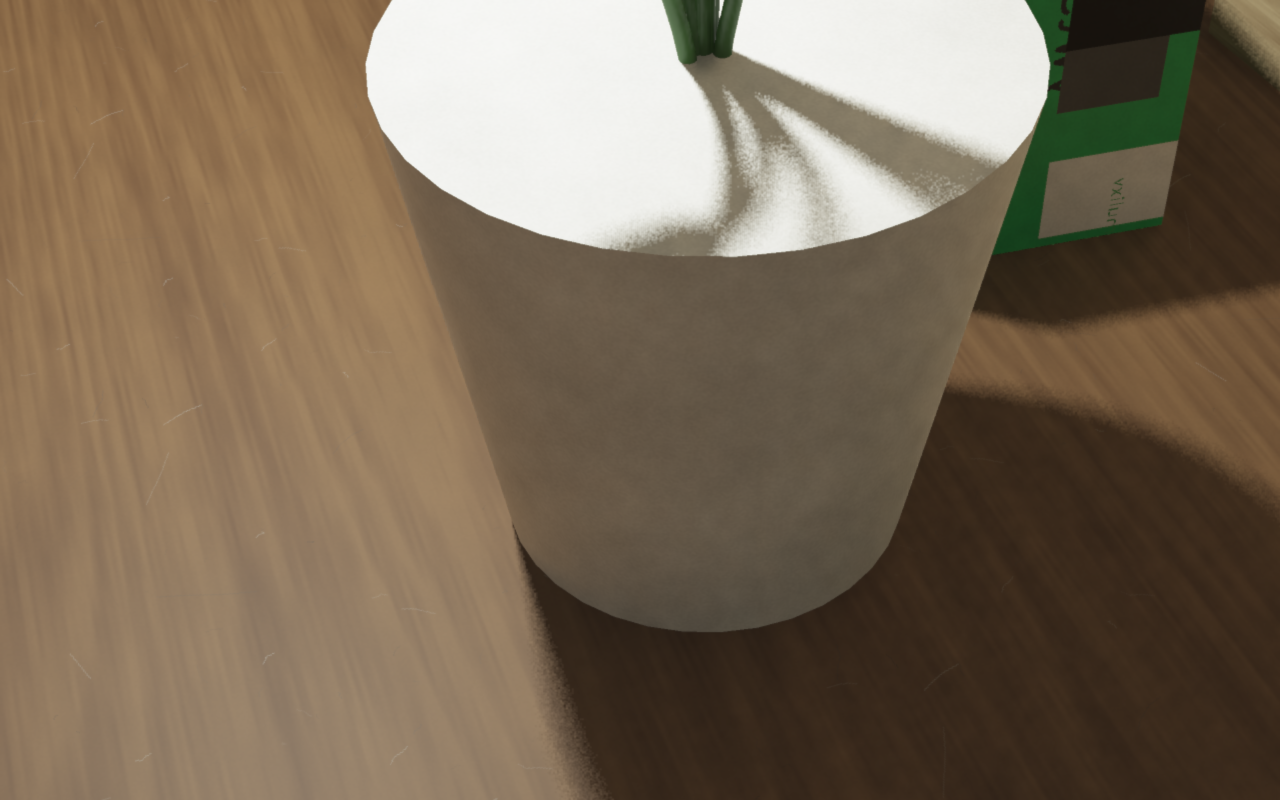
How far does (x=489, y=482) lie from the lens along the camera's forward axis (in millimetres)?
502

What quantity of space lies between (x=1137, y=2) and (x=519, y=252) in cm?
22.5

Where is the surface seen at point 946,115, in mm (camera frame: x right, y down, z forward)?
(61, -57, 394)

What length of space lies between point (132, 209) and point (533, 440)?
8.65 inches

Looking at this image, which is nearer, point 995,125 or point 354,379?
point 995,125

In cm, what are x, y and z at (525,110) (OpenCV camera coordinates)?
(-2.3, -5.9, 39.8)

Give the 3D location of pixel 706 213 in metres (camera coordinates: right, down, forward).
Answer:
(0.013, -0.035, 0.371)

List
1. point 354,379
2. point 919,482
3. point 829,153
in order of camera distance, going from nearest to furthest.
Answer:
1. point 829,153
2. point 919,482
3. point 354,379

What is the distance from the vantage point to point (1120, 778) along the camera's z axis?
0.43 meters

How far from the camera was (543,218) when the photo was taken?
37.1cm

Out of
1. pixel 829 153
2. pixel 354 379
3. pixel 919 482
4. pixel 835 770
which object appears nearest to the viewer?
pixel 829 153

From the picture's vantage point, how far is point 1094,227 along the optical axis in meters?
0.57

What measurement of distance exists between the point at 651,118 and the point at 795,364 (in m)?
0.06

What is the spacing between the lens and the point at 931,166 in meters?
0.38

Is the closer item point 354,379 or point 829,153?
point 829,153

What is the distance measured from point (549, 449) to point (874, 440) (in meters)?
0.07

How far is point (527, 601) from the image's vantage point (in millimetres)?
471

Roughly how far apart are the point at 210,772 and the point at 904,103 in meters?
0.21

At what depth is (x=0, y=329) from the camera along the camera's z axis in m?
0.55

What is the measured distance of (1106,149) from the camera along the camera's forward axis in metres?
0.55

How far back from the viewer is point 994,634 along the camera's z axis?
0.46 m

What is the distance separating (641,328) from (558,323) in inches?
0.70
